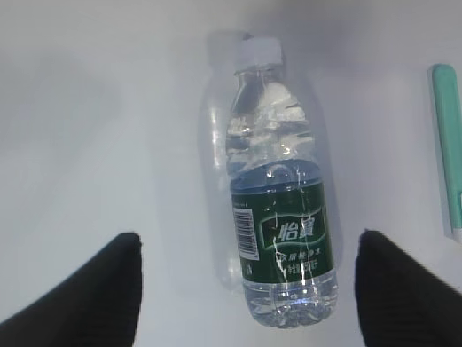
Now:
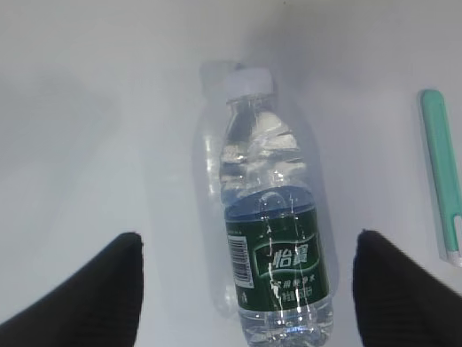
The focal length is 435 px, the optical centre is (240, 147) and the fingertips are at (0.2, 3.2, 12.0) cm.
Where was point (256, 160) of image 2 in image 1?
[262, 133]
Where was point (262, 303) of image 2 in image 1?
[267, 275]
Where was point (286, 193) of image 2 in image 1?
[294, 166]
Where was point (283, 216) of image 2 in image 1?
[289, 190]
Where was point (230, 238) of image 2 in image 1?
[235, 210]
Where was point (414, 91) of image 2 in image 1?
[425, 66]
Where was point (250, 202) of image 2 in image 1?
[256, 175]
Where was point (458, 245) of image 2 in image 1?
out of view
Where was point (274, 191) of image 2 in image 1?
[281, 164]
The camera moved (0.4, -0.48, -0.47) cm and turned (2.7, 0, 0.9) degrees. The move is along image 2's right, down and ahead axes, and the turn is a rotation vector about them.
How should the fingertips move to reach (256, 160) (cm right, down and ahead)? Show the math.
Same point in image 1: (262, 133)
Lens distortion: small
Corrected for the turn = (262, 133) rotated by (-2.7, 0, -0.9) degrees = (262, 153)
Parallax in y = 153 - 160 = -7 px, too small to triangulate
Depth: about 28.1 cm
Right of the camera = (x - centre x) * depth / focal length = (256 - 240) * 28.1 / 435 = 1.0 cm
Down from the camera = (y - centre y) * depth / focal length = (160 - 147) * 28.1 / 435 = 0.8 cm
Offset = (right, down, depth) - fingertips = (1.0, 0.8, 28.1) - (0.2, 3.2, 12.0) = (0.8, -2.4, 16.1) cm
Would closing now pinch that exact spot? no
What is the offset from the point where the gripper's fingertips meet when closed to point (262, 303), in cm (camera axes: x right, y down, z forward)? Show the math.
Same point in image 1: (267, 275)
Lens distortion: small
Corrected for the turn = (267, 275) rotated by (-2.7, 0, -0.9) degrees = (270, 297)
Parallax in x = 270 - 262 = 8 px, too small to triangulate
Depth: about 25.9 cm
Right of the camera = (x - centre x) * depth / focal length = (262 - 240) * 25.9 / 435 = 1.3 cm
Down from the camera = (y - centre y) * depth / focal length = (303 - 147) * 25.9 / 435 = 9.3 cm
Offset = (right, down, depth) - fingertips = (1.3, 9.3, 25.9) - (0.2, 3.2, 12.0) = (1.1, 6.1, 13.9) cm
Would closing now pinch that exact spot? no
